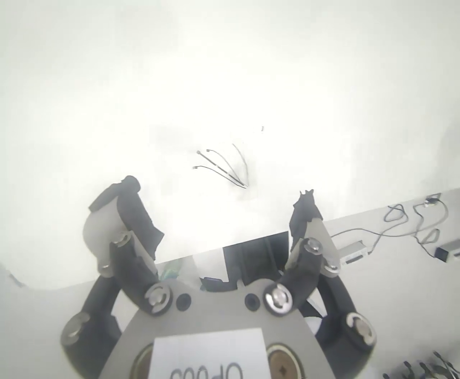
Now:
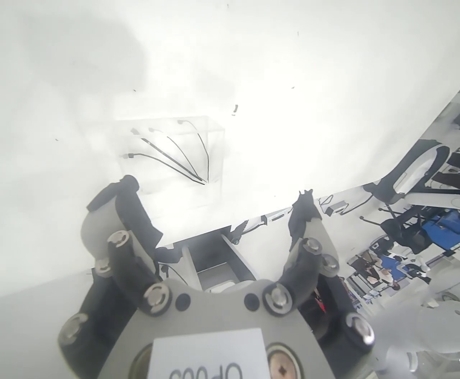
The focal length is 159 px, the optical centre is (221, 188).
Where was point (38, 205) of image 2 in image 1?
[144, 201]
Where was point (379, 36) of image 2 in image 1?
[378, 50]
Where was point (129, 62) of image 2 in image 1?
[195, 112]
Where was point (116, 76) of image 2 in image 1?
[189, 121]
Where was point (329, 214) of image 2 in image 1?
[443, 259]
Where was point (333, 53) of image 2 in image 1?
[335, 73]
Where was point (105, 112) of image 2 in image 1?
[182, 141]
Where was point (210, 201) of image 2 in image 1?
[252, 205]
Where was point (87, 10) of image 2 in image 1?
[178, 94]
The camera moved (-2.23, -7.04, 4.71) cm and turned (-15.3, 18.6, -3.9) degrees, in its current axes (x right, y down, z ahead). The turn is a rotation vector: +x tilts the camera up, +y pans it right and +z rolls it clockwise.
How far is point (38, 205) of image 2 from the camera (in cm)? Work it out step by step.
Same point in image 1: (144, 201)
Lens distortion: small
Corrected for the turn = (144, 201) rotated by (15.3, -18.6, 3.9) degrees = (63, 147)
Disparity in y = 147 − 205 = -58 px
Pixels from centre = 147 − 188 = -41 px
Depth = (focal length × move down − pixels from centre × move ahead) ÷ disparity = (159 × (-7.04) − (-41) × 4.71) ÷ (-58) = (-1119.36 − (-193.11)) ÷ (-58) = -926.25 ÷ (-58) = 16.0 cm
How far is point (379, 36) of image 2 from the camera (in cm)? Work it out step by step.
Same point in image 1: (378, 50)
Lens distortion: small
Corrected for the turn = (378, 50) rotated by (15.3, -18.6, 3.9) degrees = (334, 19)
Disparity in x = 334 − 379 = -45 px
Pixels from centre = 334 − 221 = 113 px
Depth = (focal length × move right − pixels from centre × move ahead) ÷ disparity = (159 × (-2.23) − 113 × 4.71) ÷ (-45) = (-354.57 − 532.23) ÷ (-45) = -886.8 ÷ (-45) = 19.7 cm
